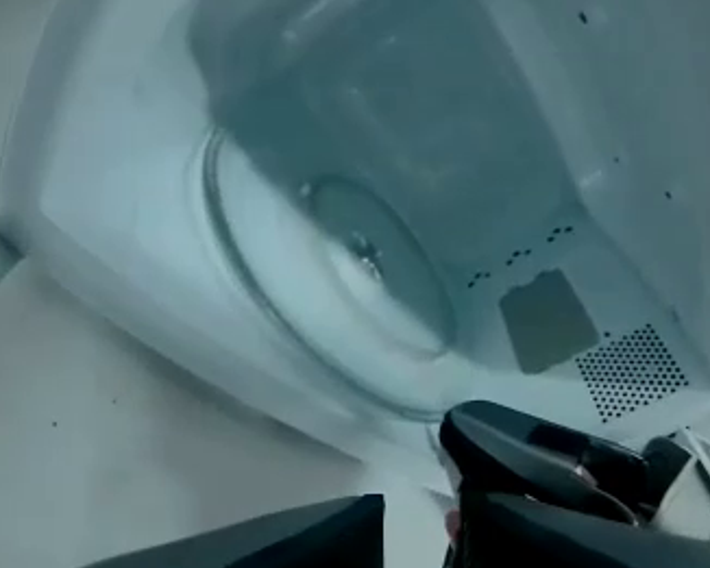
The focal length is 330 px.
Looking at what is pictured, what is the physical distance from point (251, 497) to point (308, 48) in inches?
12.55

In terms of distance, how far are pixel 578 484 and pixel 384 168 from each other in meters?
0.303

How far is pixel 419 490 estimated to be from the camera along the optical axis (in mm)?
222

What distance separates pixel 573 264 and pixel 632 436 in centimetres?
17.2

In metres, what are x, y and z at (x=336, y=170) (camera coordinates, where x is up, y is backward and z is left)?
(0.098, -0.284, 0.017)

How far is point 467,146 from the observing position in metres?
0.300

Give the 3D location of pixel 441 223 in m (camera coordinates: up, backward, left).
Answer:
(0.067, -0.347, -0.091)

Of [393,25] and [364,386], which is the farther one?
[393,25]

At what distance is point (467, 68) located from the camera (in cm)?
25.8

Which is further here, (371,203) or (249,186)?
(371,203)

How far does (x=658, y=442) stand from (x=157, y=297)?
226 mm

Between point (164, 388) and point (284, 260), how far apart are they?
87mm

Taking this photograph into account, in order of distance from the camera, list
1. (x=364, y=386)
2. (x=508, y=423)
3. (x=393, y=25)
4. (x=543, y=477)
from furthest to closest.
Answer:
(x=393, y=25) > (x=364, y=386) > (x=508, y=423) > (x=543, y=477)

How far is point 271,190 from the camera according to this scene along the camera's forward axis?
200 mm

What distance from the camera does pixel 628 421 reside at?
15.7 cm

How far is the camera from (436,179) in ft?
1.061

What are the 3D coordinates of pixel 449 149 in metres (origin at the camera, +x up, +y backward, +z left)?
(0.133, -0.304, -0.088)

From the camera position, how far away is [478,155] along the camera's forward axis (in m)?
0.303

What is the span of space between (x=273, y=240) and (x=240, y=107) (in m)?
0.102

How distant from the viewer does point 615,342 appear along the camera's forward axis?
0.646 feet

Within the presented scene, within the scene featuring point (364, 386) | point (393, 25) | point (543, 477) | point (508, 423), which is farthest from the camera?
point (393, 25)

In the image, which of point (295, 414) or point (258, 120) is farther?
point (258, 120)

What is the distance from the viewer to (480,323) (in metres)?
0.311
